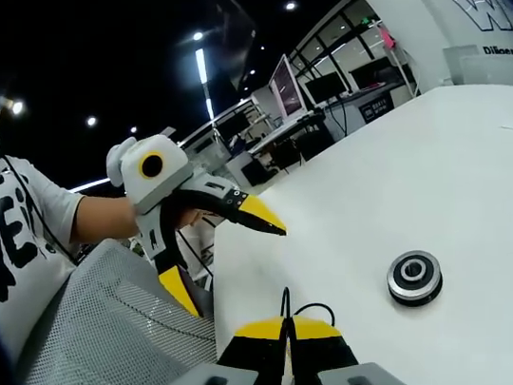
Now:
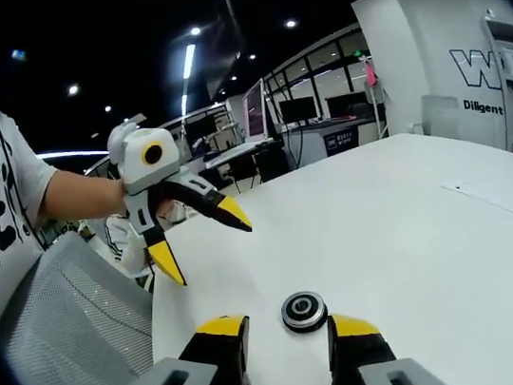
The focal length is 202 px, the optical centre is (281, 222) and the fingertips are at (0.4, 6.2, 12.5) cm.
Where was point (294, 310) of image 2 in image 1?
[403, 276]
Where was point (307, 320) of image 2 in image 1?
[421, 287]
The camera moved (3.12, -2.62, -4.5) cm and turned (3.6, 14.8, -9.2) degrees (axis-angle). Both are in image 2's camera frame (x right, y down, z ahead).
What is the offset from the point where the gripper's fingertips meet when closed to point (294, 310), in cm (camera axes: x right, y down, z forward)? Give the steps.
Match in image 1: (403, 276)
Lens distortion: too large to triangulate
Depth by eye: about 17.7 cm
Right of the camera: about 1.2 cm
Down from the camera: about 8.2 cm
From the fingertips = (right, down, depth) - fingertips = (1.2, 8.2, 17.7) - (0.4, 6.2, 12.5) = (0.8, 2.0, 5.2) cm
Between the fingers? no
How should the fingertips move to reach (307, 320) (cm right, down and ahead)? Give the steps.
Match in image 1: (421, 287)
Lens distortion: too large to triangulate
Depth by eye: about 16.6 cm
Right of the camera: about 2.3 cm
Down from the camera: about 8.9 cm
From the fingertips = (right, down, depth) - fingertips = (2.3, 8.9, 16.6) - (0.4, 6.2, 12.5) = (1.9, 2.7, 4.1) cm
Between the fingers? no
